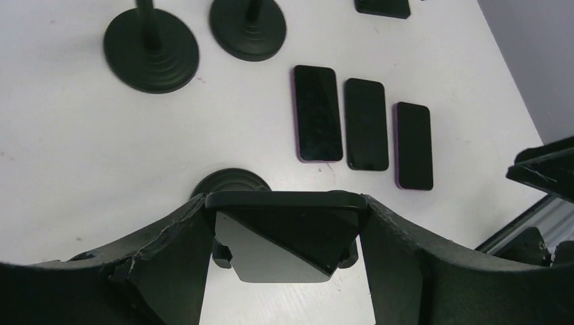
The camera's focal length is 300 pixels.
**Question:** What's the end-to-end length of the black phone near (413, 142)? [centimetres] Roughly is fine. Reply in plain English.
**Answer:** I'd put the black phone near (413, 142) at 14 centimetres.

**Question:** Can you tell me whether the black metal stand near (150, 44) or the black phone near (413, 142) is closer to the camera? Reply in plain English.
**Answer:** The black metal stand is nearer.

